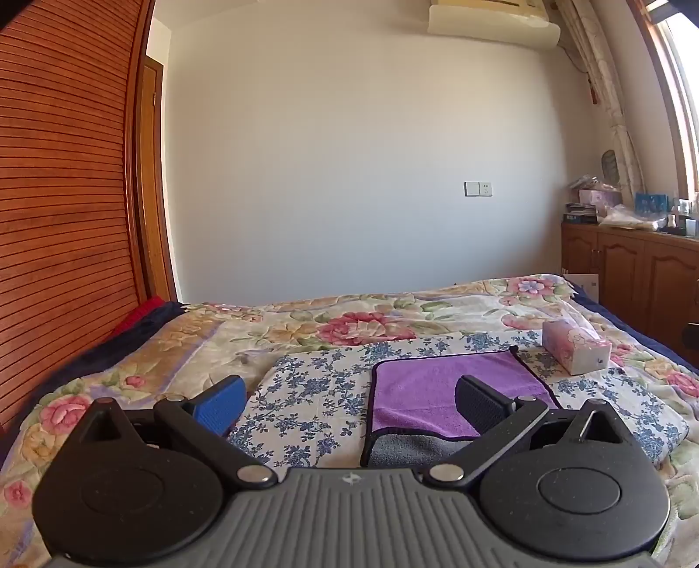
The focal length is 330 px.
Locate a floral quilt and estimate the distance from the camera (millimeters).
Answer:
(349,323), 935 millimeters

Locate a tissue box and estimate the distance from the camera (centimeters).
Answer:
(576, 349), 45.6 centimeters

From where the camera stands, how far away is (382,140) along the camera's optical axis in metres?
1.665

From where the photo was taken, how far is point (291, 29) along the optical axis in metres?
1.464

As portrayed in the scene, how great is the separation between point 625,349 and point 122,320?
135.4 centimetres

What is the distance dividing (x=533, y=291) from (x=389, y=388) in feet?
2.533

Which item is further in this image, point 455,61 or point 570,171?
point 570,171

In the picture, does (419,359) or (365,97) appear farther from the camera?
(365,97)

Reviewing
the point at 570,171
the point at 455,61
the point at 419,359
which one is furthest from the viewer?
the point at 570,171

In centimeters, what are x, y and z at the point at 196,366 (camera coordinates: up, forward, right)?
(-14.5, 67.0, -35.6)

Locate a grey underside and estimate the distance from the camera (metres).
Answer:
(410, 450), 0.334 metres

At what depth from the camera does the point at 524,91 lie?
152.0cm

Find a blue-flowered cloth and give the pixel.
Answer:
(314, 393)

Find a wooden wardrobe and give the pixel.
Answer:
(65, 196)

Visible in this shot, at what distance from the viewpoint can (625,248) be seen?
3.719 feet

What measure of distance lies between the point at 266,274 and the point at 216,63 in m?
1.460

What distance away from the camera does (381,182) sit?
1.730 m

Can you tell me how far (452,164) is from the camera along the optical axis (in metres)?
1.683

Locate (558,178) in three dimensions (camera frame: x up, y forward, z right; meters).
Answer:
(0.785, 1.650, 1.295)

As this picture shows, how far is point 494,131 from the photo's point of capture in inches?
63.48

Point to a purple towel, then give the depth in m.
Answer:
[441,384], 0.508 m

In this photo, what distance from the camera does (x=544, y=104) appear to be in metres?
1.529

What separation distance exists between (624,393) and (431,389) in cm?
33.8
